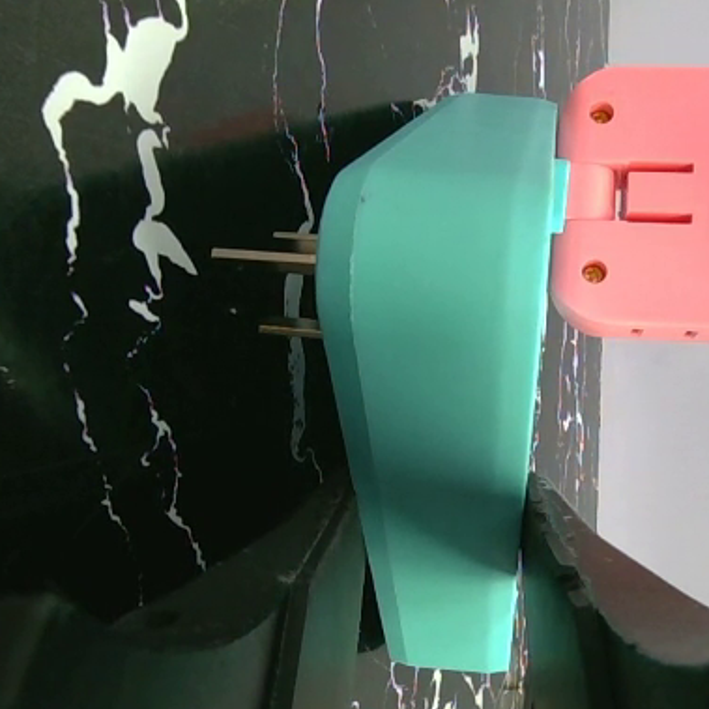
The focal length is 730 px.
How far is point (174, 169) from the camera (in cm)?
11.3
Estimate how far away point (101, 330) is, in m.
0.102
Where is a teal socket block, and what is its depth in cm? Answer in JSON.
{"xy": [440, 223], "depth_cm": 9.7}
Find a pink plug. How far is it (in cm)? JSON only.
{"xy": [678, 247], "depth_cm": 17.1}
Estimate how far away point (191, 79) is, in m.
0.115
